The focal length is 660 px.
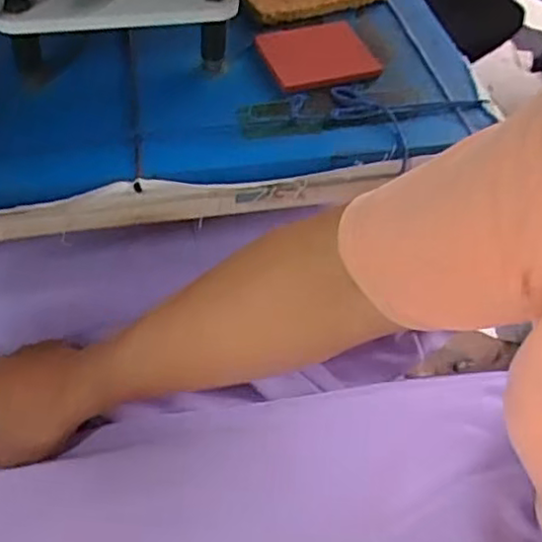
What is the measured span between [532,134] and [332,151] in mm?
229

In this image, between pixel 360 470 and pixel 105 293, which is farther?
pixel 105 293

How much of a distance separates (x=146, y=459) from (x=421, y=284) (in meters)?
0.249

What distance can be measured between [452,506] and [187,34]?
403 millimetres

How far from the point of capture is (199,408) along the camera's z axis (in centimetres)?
53.6

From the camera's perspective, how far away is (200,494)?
0.457 meters

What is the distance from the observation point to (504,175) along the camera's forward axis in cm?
30.0

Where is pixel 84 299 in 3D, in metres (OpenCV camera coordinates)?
(-0.160, 0.024, 0.562)

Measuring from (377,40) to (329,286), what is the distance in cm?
30.4

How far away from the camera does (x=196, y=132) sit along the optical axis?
0.504m

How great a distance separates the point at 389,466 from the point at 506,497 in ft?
0.261

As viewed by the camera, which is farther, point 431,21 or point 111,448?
point 431,21

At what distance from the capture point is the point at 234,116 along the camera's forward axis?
51.9cm

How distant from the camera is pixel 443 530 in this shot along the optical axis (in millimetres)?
448

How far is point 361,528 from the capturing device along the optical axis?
1.468 ft

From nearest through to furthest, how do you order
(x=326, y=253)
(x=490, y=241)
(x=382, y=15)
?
(x=490, y=241) < (x=326, y=253) < (x=382, y=15)

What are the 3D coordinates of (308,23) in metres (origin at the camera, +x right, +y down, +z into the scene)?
(0.035, -0.232, 0.606)

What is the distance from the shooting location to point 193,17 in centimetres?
49.7

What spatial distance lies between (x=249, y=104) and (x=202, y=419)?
0.828 ft

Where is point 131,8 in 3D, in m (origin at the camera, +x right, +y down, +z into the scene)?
(-0.105, -0.197, 0.482)

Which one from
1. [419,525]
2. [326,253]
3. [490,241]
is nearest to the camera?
[490,241]

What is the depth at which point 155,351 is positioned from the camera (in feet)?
1.399

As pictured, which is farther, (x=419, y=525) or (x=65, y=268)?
(x=65, y=268)
